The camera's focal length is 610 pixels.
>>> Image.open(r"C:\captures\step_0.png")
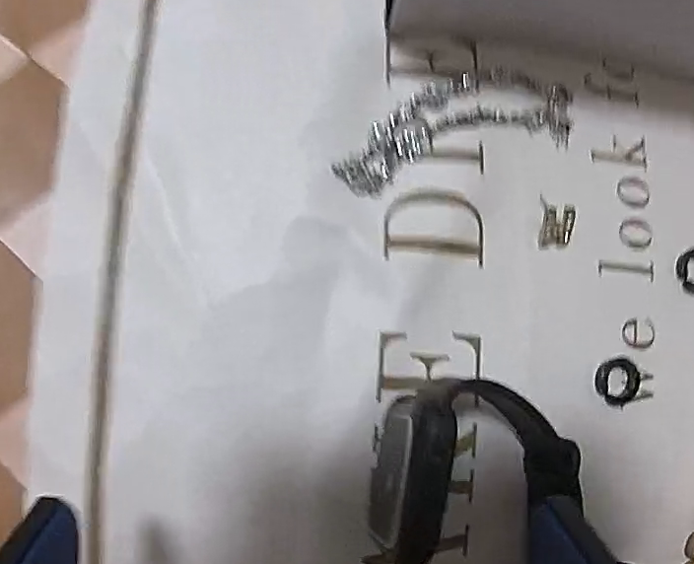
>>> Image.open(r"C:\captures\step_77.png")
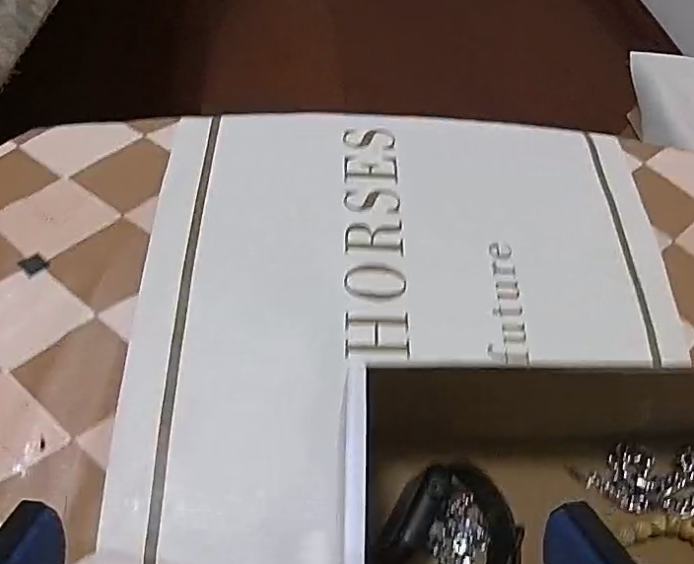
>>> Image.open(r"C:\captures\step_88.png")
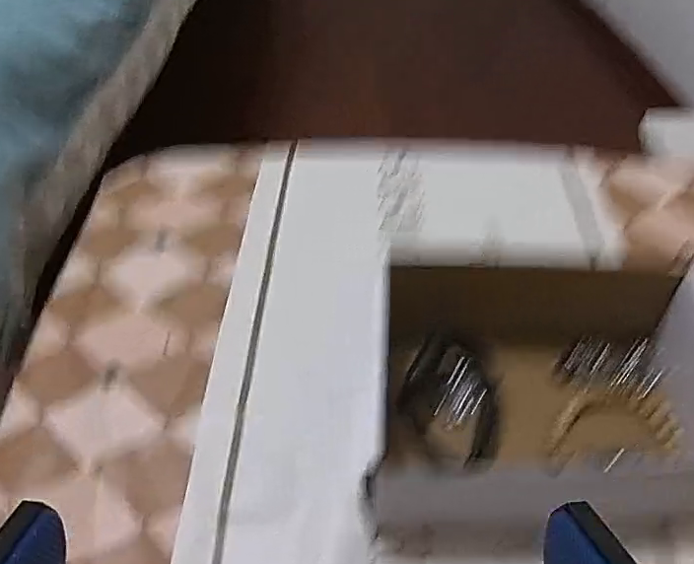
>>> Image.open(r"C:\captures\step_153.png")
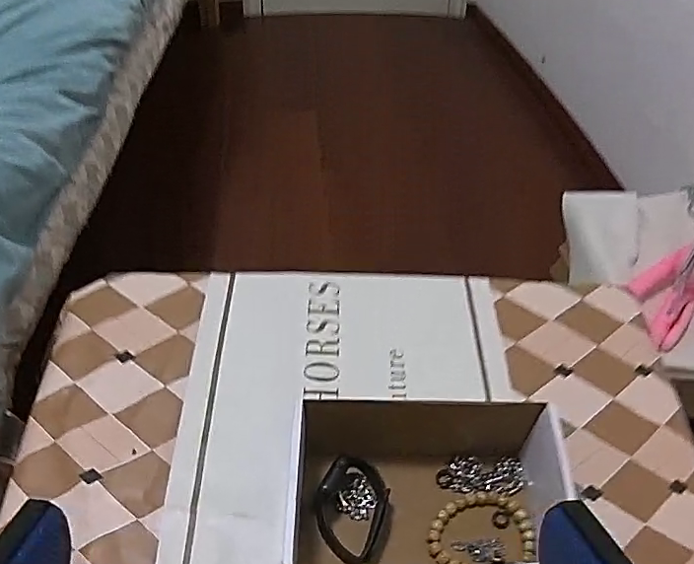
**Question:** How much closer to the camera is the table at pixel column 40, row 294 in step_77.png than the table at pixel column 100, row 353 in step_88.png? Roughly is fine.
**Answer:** 8 cm

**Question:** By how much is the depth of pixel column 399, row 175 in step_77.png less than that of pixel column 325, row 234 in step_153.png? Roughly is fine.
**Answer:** 101 cm

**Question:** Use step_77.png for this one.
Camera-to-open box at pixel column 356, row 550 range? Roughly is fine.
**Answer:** 15 cm

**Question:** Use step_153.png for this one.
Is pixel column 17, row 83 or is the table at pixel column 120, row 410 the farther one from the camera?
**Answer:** pixel column 17, row 83

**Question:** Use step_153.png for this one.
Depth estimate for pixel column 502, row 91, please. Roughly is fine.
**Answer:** 191 cm

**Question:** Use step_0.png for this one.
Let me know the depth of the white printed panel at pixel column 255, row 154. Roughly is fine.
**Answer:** 16 cm

